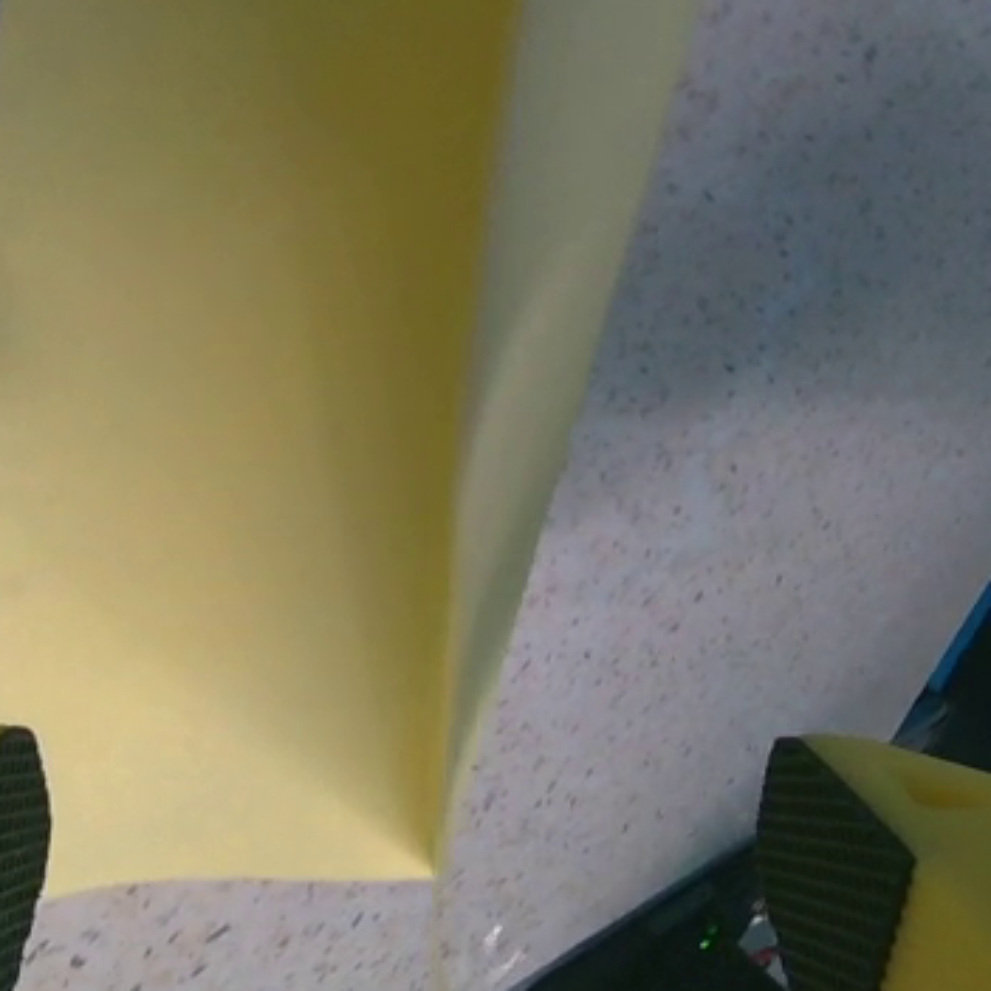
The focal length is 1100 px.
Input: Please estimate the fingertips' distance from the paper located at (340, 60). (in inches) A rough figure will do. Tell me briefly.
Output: Roughly 3 in.
